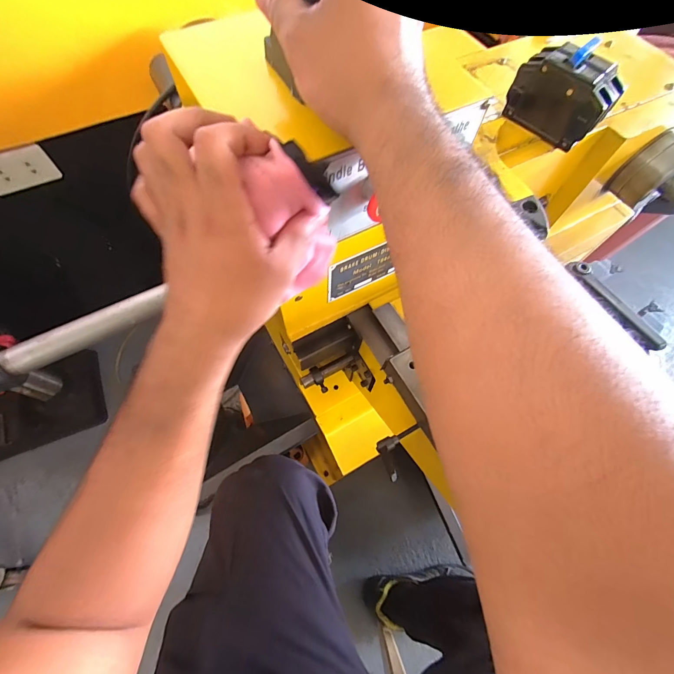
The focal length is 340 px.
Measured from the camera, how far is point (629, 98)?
41.8 centimetres

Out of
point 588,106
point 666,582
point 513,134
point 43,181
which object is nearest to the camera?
point 666,582

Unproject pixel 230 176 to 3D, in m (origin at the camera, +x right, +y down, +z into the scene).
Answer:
(-0.061, -0.091, 0.195)

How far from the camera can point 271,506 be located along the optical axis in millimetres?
475

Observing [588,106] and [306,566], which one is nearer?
[588,106]

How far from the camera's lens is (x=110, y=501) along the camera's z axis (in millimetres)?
230

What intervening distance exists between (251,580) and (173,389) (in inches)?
13.04

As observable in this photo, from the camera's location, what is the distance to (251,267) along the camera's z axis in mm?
216

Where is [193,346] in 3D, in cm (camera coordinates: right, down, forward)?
(-9.2, 0.6, 21.9)

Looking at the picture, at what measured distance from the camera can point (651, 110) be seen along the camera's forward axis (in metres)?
0.407

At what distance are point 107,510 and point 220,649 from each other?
26.9cm

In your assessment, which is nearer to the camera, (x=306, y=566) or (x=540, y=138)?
(x=540, y=138)

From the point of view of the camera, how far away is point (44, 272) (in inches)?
33.17

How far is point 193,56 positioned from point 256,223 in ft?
0.695

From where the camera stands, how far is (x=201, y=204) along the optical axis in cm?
19.8

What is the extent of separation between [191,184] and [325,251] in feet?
0.359

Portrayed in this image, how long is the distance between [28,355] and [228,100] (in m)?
0.311

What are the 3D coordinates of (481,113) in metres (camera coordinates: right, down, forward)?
(0.113, -0.174, 0.266)

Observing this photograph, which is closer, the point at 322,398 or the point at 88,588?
the point at 88,588

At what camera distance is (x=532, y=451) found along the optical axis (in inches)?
4.23

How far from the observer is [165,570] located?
0.263m

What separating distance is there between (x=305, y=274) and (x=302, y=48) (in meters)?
0.145

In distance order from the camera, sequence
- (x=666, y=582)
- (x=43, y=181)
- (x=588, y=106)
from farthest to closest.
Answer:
(x=43, y=181), (x=588, y=106), (x=666, y=582)
